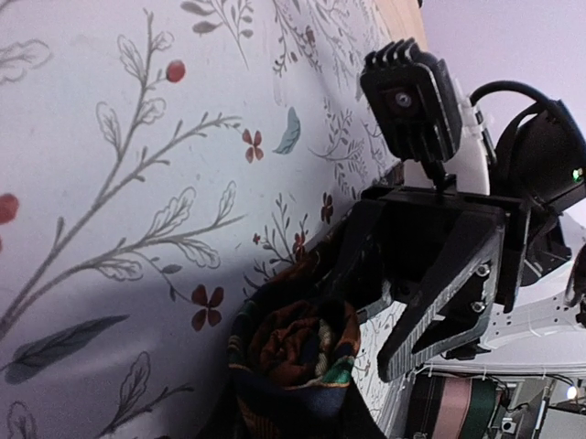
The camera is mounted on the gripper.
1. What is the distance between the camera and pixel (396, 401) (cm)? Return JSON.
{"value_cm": 43.4}
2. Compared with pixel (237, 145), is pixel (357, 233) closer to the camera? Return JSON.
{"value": false}
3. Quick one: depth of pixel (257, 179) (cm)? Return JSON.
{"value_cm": 10.6}
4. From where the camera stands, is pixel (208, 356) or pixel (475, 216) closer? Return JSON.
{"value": "pixel (208, 356)"}
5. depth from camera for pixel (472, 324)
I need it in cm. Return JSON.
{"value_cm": 12.7}
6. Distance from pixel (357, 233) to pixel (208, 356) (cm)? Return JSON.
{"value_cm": 9.5}
